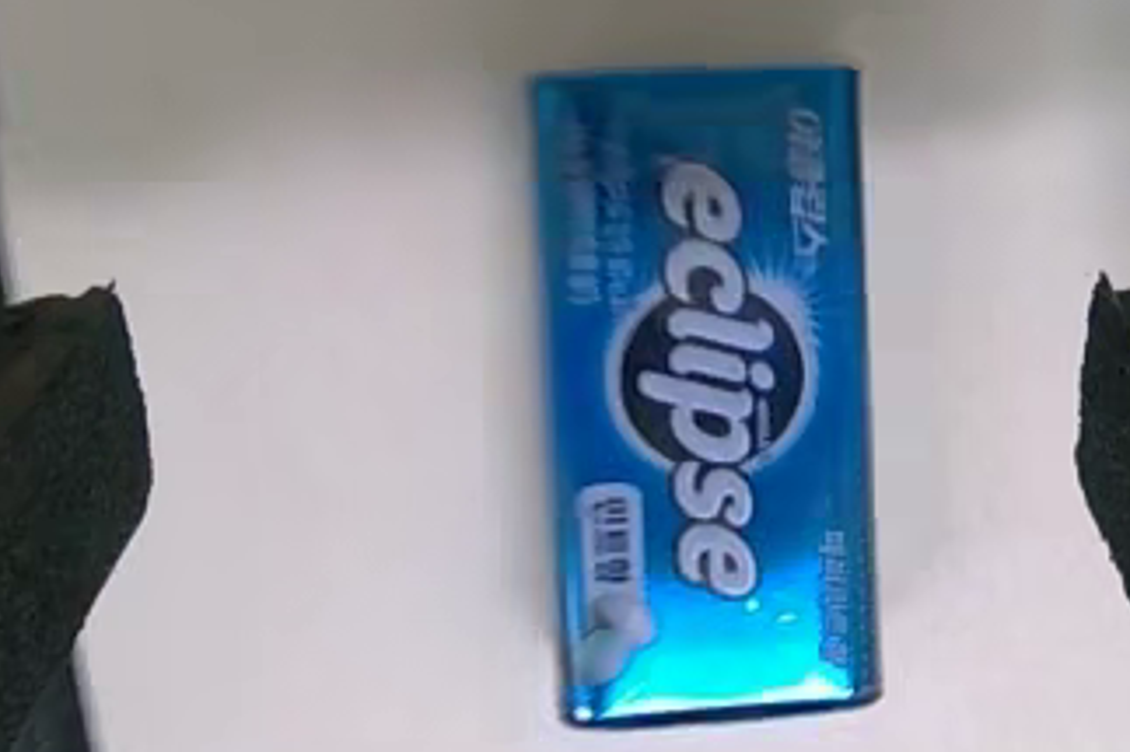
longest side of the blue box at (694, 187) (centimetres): 8
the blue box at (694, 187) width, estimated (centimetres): 4
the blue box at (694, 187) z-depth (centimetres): 16
